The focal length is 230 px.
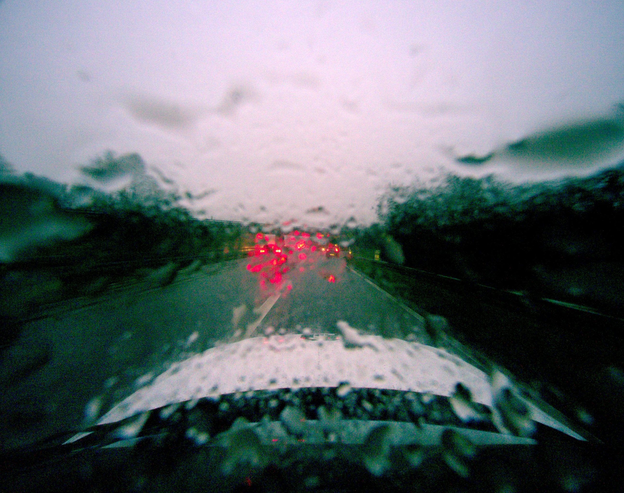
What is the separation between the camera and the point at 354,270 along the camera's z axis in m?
14.3

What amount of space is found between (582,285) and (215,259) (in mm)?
23515

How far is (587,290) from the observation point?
8375mm

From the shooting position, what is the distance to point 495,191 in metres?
12.3

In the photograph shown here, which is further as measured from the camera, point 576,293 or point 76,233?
point 76,233

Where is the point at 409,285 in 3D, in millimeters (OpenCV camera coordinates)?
(3392, 1449, 8495)

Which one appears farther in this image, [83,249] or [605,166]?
[83,249]

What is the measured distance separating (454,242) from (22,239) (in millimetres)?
55950

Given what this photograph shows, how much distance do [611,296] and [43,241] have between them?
184 feet

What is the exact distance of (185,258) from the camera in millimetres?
17405

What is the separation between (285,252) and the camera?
17.7 m

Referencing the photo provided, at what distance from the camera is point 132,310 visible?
5.60 metres

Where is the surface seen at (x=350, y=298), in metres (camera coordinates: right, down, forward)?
(0.97, 1.49, 6.65)

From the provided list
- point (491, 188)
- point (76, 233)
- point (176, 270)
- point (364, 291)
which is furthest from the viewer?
point (76, 233)

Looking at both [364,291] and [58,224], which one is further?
[58,224]

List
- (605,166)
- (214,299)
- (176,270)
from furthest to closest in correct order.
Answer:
(605,166) → (176,270) → (214,299)

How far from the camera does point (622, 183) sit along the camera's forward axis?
113ft

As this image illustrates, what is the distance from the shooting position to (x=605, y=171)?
25507 mm

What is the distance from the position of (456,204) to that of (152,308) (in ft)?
90.1

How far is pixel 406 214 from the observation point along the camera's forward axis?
24549 mm

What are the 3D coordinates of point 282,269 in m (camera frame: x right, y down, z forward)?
(-2.58, 1.83, 17.51)

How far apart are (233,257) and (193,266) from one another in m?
8.71

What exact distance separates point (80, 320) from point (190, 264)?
43.7 ft
